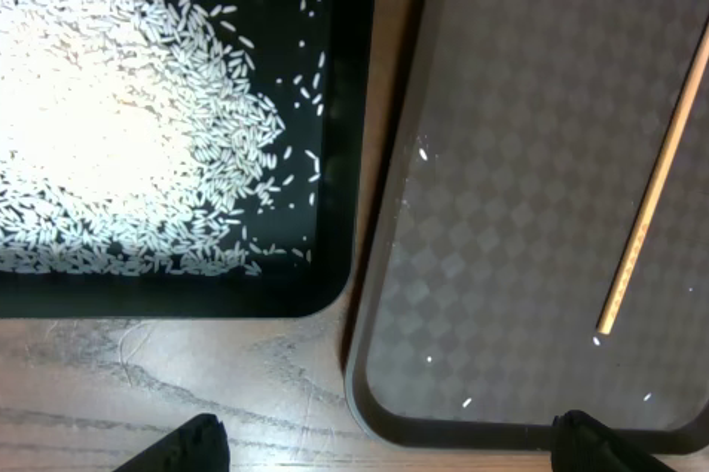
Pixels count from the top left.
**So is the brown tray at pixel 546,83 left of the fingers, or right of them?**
right

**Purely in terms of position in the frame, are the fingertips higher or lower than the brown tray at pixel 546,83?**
lower

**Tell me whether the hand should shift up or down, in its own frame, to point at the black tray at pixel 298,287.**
down

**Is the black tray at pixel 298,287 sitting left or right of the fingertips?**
left

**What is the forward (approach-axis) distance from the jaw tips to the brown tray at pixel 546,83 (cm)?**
~20.6 cm

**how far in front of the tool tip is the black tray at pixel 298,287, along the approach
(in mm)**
~136 mm

